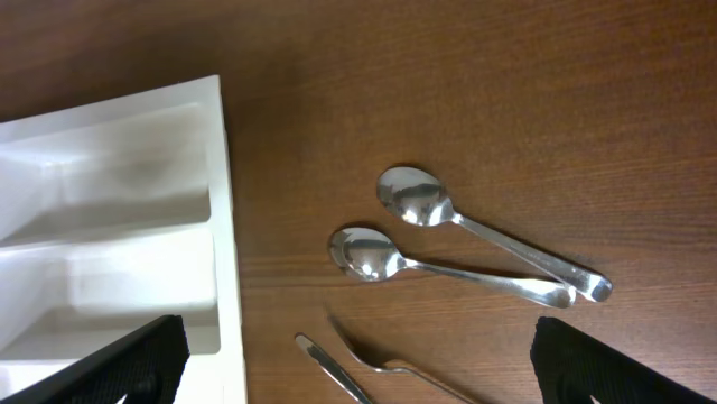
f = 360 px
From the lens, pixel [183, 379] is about 33 centimeters away.
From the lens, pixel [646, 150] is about 26 centimeters away.
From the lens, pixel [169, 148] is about 35 centimeters away.
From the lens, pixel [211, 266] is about 34 centimeters away.
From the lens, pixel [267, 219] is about 33 centimeters away.
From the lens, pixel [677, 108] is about 26 centimeters away.
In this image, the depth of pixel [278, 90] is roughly 33 centimeters.
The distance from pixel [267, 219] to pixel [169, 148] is 12 centimeters.
